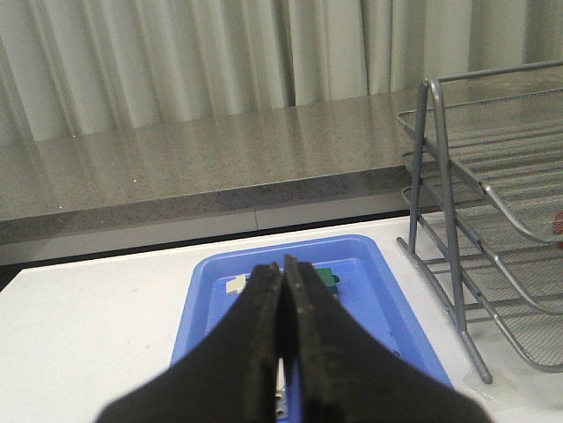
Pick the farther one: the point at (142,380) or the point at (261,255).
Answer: I think the point at (261,255).
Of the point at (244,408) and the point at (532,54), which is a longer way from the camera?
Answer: The point at (532,54), it's more distant.
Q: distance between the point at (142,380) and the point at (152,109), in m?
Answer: Somewhere around 0.883 metres.
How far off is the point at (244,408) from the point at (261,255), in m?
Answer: Around 0.580 metres.
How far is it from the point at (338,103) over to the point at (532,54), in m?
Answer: About 0.540 metres, straight-line.
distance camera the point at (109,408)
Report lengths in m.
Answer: The point at (109,408) sits about 0.061 metres away.
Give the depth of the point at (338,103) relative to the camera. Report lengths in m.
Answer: Somewhere near 1.179 metres.
